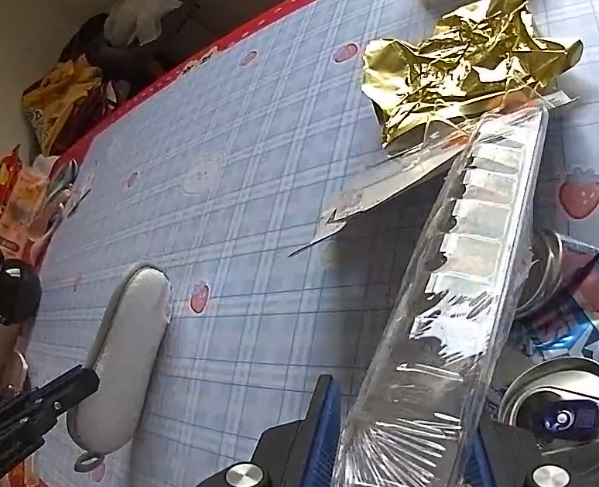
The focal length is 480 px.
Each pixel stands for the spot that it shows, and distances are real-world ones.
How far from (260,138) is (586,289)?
1.105ft

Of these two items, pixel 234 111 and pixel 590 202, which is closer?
pixel 590 202

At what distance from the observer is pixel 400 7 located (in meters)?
0.395

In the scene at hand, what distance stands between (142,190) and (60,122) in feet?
2.304

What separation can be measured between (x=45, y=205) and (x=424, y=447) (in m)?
0.948

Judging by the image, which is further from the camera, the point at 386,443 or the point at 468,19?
the point at 468,19

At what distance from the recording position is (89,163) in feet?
2.744

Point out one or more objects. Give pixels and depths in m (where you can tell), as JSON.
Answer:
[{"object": "clear plastic tray", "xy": [457, 308]}, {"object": "insole", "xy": [128, 354], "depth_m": 0.347}, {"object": "small figurine", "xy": [13, 289], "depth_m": 0.683}, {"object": "crushed blue can", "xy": [581, 370], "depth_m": 0.136}, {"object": "torn wrapper", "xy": [380, 192]}]

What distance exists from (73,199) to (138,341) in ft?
1.830

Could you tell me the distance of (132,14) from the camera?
115.3 cm

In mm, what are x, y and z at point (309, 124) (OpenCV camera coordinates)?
(6, -101, 396)

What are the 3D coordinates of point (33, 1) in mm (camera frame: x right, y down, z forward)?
(-954, -817, 1297)

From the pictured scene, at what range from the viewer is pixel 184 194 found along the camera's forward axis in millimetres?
493

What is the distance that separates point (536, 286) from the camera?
0.165 metres

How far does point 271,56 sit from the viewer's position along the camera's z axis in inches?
20.27

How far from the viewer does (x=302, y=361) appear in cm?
28.6

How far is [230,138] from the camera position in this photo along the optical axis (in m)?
0.480

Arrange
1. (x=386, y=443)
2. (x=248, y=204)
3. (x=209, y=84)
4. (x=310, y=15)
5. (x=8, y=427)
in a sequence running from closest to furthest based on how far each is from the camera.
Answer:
(x=386, y=443) → (x=8, y=427) → (x=248, y=204) → (x=310, y=15) → (x=209, y=84)
